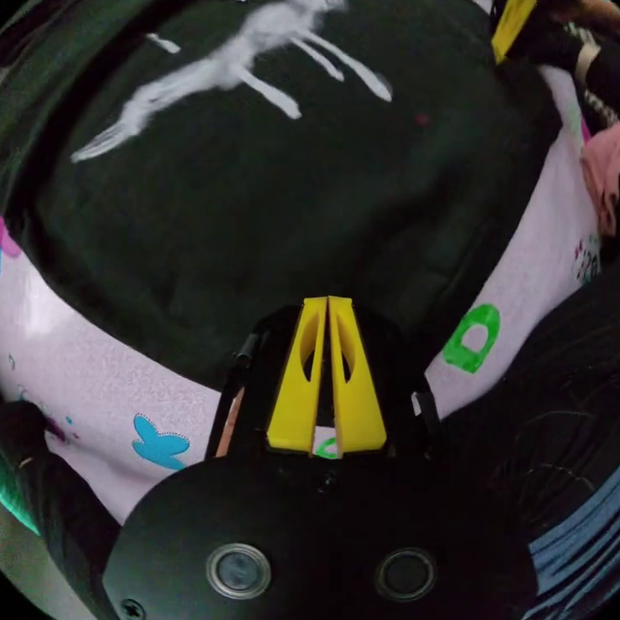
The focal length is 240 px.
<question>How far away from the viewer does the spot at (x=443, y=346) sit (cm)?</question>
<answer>Estimated at 22.7 cm.</answer>
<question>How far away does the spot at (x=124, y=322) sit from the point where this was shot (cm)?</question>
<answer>Approximately 17.6 cm.</answer>
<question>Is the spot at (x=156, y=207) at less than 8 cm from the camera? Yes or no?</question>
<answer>No.</answer>
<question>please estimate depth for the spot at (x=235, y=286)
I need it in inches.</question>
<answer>7.1 in.</answer>
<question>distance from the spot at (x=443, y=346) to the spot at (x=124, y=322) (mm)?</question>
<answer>It's about 317 mm.</answer>
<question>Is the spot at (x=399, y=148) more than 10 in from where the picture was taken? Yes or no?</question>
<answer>No.</answer>
